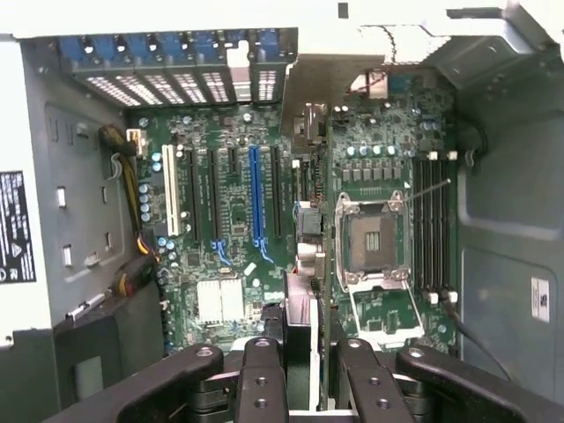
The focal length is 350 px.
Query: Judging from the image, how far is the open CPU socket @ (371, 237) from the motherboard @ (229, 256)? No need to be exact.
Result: 0.15 m
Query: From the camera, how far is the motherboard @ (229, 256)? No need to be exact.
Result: 0.35 m
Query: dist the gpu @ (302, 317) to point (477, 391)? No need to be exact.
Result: 0.06 m
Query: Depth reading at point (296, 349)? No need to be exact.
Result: 0.12 m
